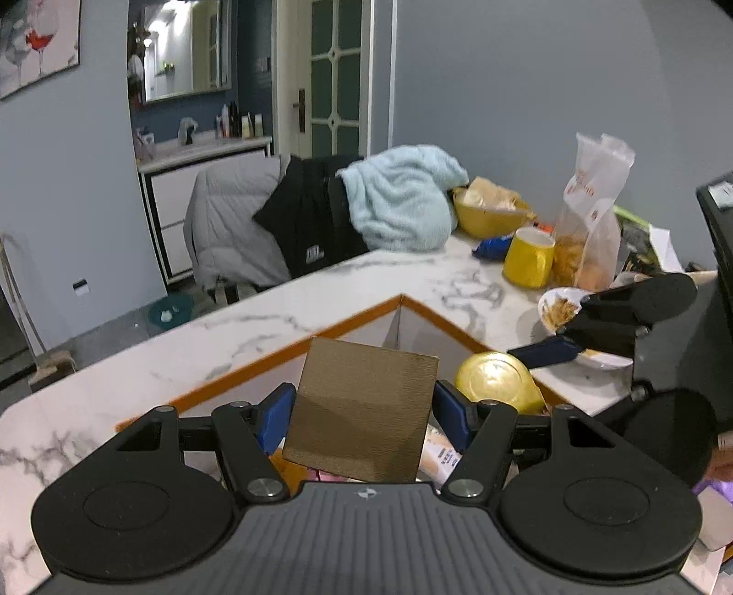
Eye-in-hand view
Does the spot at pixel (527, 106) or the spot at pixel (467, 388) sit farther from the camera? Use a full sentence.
Of the spot at pixel (527, 106) and the spot at pixel (467, 388), the one farther from the camera is the spot at pixel (527, 106).
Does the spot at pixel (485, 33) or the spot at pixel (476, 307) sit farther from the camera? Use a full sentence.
Of the spot at pixel (485, 33) and the spot at pixel (476, 307), the one farther from the camera is the spot at pixel (485, 33).
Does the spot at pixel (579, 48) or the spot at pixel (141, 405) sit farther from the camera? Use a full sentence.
Of the spot at pixel (579, 48) and the spot at pixel (141, 405), the one farther from the camera is the spot at pixel (579, 48).
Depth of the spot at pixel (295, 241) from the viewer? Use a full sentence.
Relative to the camera, the spot at pixel (295, 241) sits at a depth of 85.3 cm.
